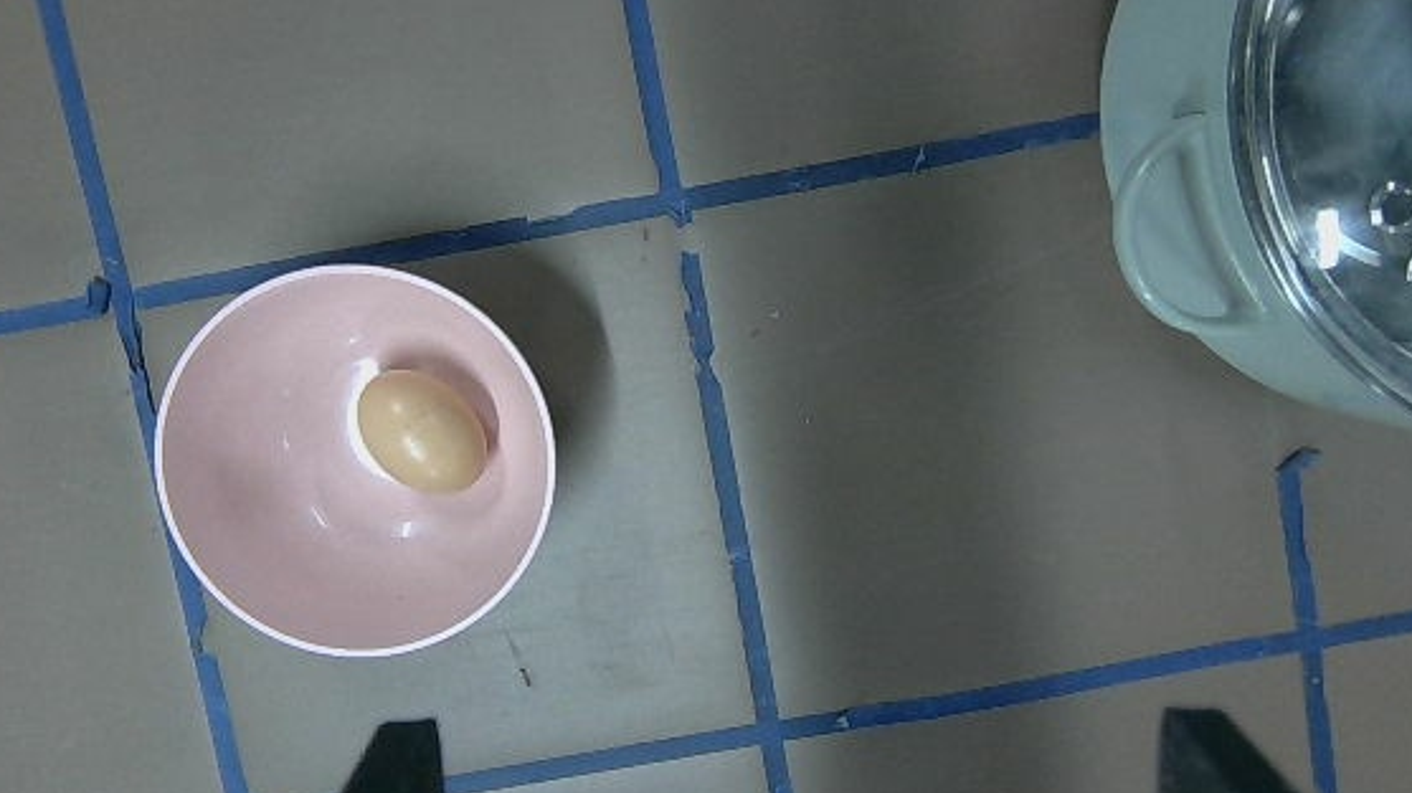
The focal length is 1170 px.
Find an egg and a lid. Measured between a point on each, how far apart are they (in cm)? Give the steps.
Egg: at (422, 429), depth ~ 46.4 cm
Lid: at (1367, 87), depth ~ 44.9 cm
Gap in the image plane ~ 38.9 cm
Depth gap = 46.4 - 44.9 = 1.5 cm
Distance = sqrt(gap in the image plane**2 + depth gap**2) = sqrt(38.9**2 + 1.5**2) = 38.9 cm
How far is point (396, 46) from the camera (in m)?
0.485
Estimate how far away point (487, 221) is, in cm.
49.4
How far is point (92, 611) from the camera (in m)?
0.513
